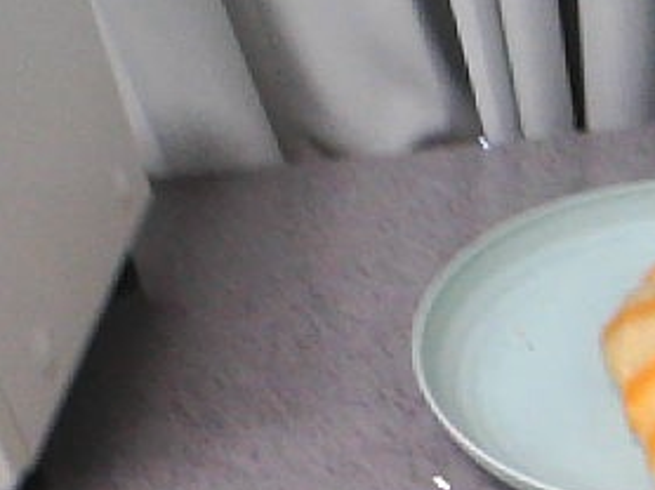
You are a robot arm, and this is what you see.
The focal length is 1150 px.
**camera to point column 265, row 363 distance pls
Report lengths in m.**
0.493 meters from the camera.

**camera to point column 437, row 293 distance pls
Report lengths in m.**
0.462 meters from the camera.

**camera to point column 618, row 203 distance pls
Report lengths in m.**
0.503 meters from the camera.

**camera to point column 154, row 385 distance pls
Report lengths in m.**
0.495 meters from the camera.

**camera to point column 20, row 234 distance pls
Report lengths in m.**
0.424 meters from the camera.

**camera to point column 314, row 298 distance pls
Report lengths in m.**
0.528 meters from the camera.

